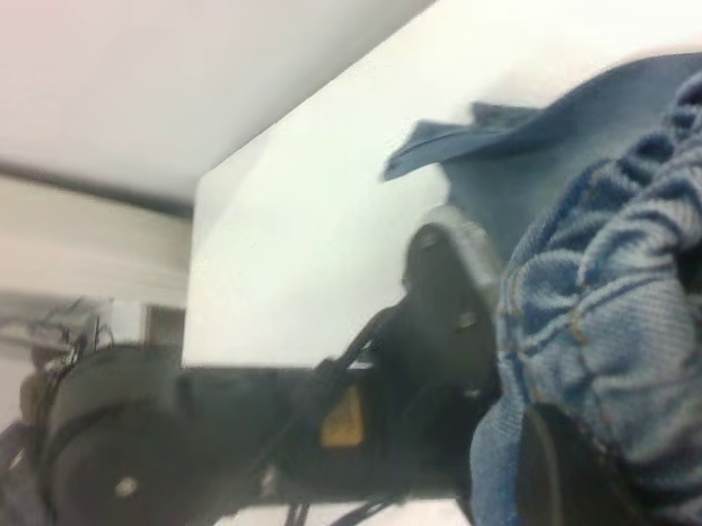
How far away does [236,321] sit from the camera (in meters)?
0.846

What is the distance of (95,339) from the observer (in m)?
2.241

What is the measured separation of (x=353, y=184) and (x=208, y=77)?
226 mm

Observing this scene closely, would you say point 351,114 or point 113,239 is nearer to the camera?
point 351,114

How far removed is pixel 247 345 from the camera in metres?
0.805

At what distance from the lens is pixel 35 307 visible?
90.59 inches

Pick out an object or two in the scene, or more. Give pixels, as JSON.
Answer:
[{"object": "waistband", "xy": [619, 283]}]

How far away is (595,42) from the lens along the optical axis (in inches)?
16.22

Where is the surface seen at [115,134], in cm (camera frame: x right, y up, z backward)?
(-30.2, 16.5, -88.3)

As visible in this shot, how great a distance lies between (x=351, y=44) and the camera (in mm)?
668

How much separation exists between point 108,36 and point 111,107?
6.04 inches

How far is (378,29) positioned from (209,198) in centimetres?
43.2

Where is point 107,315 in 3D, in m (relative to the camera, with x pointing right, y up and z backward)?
(-0.745, -0.161, -2.103)

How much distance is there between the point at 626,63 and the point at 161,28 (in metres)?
0.446

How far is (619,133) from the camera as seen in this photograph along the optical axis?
1.254 ft

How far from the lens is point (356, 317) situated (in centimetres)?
60.6

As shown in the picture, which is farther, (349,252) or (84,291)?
(84,291)

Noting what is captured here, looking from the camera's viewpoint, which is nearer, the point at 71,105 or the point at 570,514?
the point at 570,514
